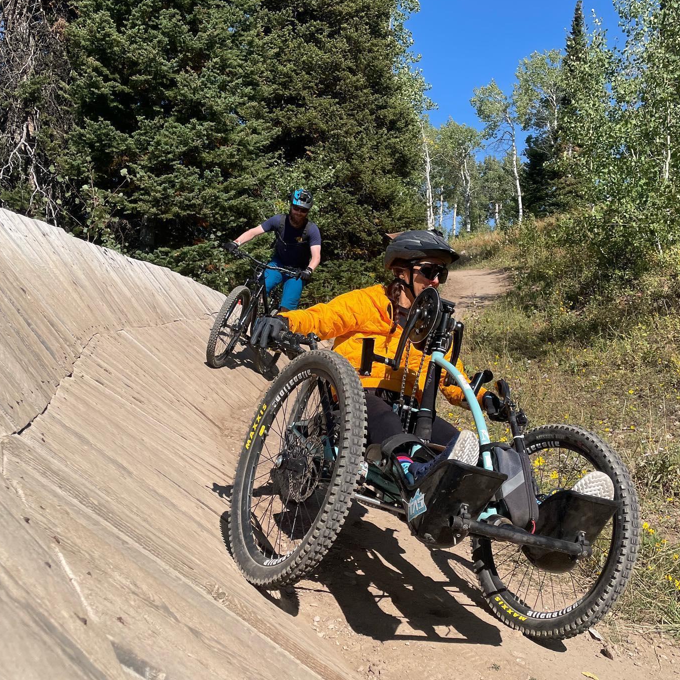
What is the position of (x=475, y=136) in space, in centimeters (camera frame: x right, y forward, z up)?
(1251, 6035, 1877)

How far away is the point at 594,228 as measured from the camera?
46.5ft

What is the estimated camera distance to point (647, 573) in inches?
155

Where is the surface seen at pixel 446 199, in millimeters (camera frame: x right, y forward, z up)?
(11060, 68144, 14598)

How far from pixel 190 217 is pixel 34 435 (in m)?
9.57

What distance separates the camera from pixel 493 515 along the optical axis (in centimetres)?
273

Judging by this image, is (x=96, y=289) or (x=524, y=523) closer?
(x=524, y=523)

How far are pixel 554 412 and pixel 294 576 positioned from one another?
17.3 ft

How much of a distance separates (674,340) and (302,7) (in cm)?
1514

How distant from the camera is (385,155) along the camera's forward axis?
18.8m

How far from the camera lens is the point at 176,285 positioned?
787 centimetres

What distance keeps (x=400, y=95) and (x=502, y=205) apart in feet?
160

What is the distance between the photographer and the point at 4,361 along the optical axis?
256 centimetres

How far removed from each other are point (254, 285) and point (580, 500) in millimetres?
5421

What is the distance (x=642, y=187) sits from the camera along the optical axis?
1258 centimetres

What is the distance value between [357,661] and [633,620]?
1735 mm

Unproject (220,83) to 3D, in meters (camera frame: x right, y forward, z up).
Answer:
(-2.03, 11.12, 4.35)

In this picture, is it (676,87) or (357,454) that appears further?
(676,87)

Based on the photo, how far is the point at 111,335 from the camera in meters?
4.96

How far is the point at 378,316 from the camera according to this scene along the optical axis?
375cm

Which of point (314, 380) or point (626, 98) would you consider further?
point (626, 98)

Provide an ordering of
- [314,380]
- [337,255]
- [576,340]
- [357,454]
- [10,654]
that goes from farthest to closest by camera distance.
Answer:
[337,255] > [576,340] > [314,380] > [357,454] > [10,654]

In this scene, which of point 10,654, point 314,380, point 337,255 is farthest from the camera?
point 337,255
